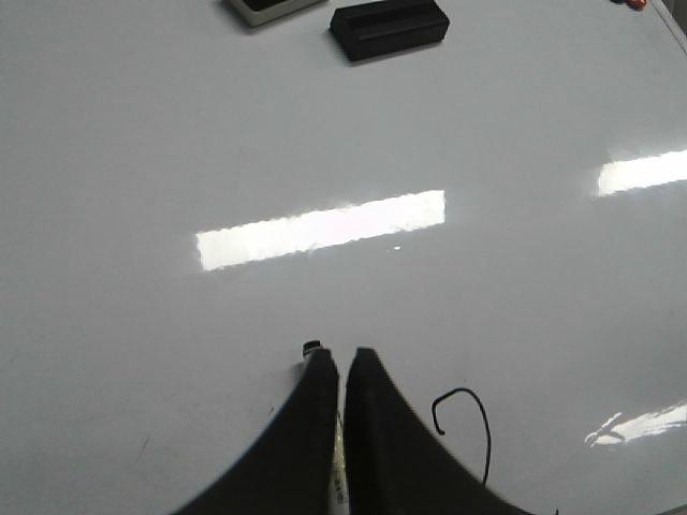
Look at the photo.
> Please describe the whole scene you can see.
You are looking at a pale grey, shiny surface with bright reflections of lights on it. Dark gripper fingers come in from the bottom, partly hiding a slim object with a black end, and a thin dark wire or cord with a hooked end lies to their right. Near the top are a black rectangular object, part of a grey and dark object, and something small and red at the right.
> Find the distance between the black block at column 389, row 26 and the camera. Give it in cm.
54.5
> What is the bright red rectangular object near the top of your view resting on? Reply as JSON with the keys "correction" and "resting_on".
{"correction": "the rectangular object near the top is black, not bright red", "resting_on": "a pale, glossy surface"}
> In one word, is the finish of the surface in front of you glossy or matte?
Glossy
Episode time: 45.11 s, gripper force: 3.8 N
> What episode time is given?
45.11 s
> Estimate the true distance between the black block at column 389, row 26 and point column 131, row 377. Give it in cm.
40.9
> Tell me how far it is between point column 155, row 200 and point column 661, row 71. Give it in cm.
62.0
> distance point column 527, row 104 and point column 543, row 160
Give it in cm.
7.4
